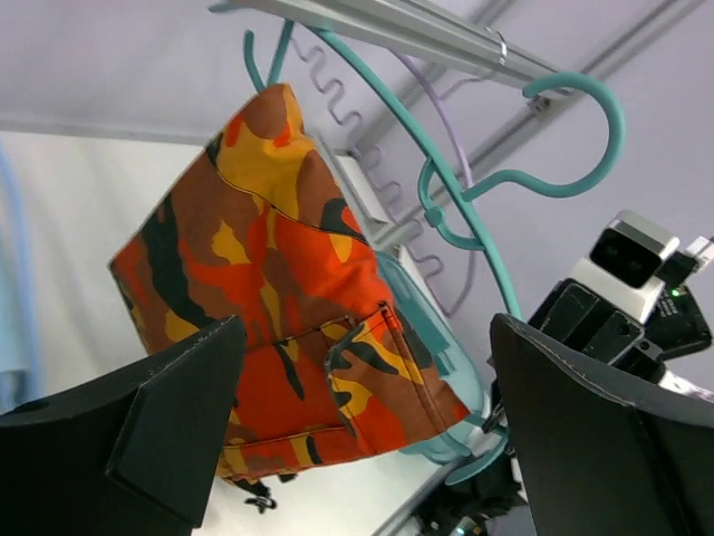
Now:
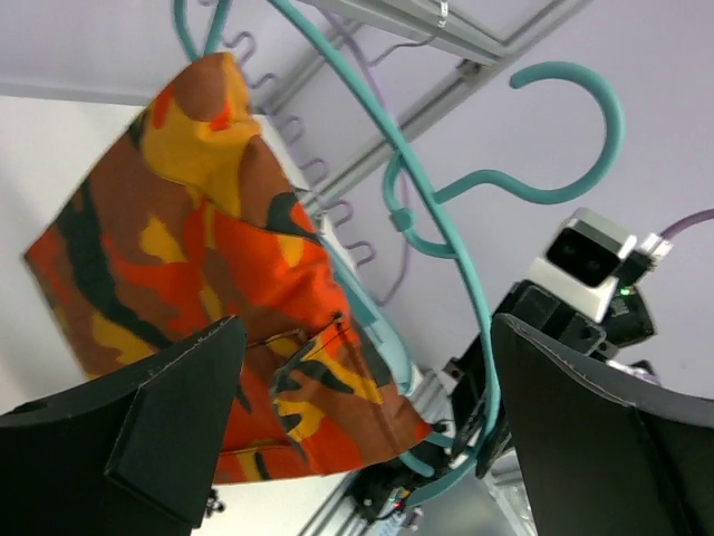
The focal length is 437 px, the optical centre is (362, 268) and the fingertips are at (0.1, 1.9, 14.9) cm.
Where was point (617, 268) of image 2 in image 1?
[659, 268]
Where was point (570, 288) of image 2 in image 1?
[613, 288]
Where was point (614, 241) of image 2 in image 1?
[655, 242]
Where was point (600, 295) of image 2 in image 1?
[645, 296]
